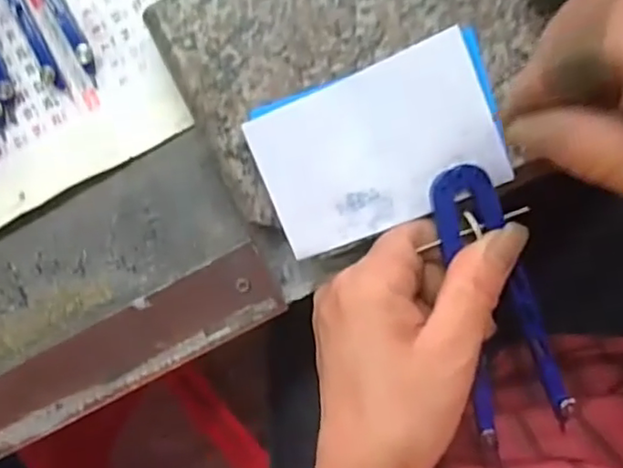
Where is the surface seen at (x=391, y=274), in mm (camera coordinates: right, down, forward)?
(29, 16, 248)

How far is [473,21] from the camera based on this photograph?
26.0 centimetres

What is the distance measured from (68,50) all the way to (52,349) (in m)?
0.145

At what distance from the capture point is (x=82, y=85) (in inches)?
11.02

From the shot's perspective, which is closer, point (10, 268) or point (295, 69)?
point (295, 69)

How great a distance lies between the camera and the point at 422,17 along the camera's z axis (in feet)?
0.857

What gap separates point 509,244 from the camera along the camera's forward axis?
25.8cm

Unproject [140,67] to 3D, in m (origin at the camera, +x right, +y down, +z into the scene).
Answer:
(-0.081, -0.078, 0.281)

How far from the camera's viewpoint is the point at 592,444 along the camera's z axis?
0.280 meters

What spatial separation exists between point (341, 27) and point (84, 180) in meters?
0.136

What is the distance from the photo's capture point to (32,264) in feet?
0.943

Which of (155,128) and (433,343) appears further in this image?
(155,128)

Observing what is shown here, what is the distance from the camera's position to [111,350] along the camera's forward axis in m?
0.291

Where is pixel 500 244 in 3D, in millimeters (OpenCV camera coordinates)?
(72, 4, 257)

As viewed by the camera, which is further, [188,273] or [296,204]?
[188,273]

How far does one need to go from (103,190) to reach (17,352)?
0.093 metres

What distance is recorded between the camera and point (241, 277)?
0.287m

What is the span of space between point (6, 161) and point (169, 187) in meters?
0.080

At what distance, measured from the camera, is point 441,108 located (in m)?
0.258

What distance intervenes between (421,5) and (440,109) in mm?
43

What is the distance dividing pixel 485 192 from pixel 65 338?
8.02 inches
